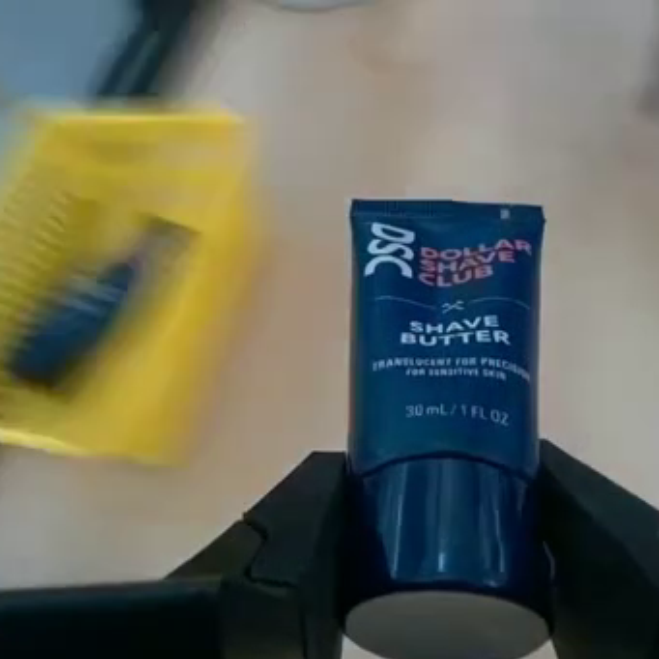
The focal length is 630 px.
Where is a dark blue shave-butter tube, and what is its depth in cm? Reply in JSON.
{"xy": [445, 368], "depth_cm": 8.6}
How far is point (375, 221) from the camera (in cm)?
9.8
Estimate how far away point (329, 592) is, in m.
0.075
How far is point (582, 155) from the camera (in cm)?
27.6
